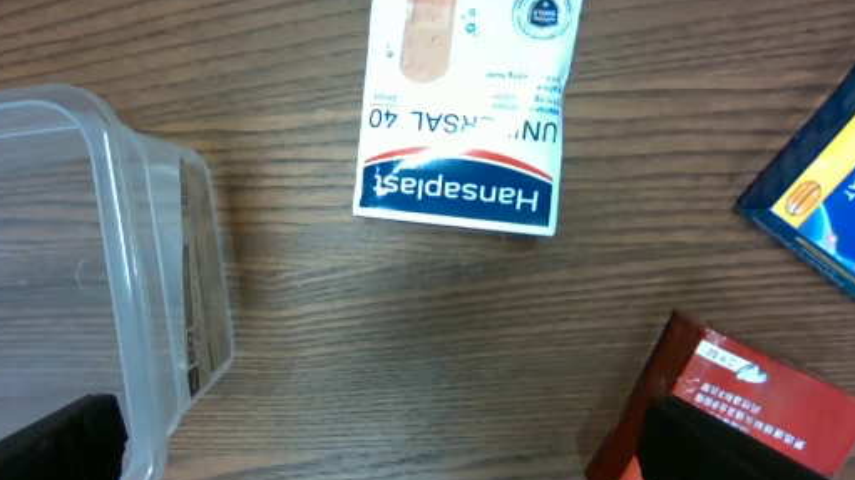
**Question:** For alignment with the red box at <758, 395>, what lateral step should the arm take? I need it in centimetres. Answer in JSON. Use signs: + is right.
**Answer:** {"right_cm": 14.9}

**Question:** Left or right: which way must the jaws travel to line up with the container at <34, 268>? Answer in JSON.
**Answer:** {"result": "left"}

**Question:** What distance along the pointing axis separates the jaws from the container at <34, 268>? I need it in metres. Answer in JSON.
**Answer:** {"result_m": 0.168}

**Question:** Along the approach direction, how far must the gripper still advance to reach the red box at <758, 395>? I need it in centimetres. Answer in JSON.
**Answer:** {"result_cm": 9.2}

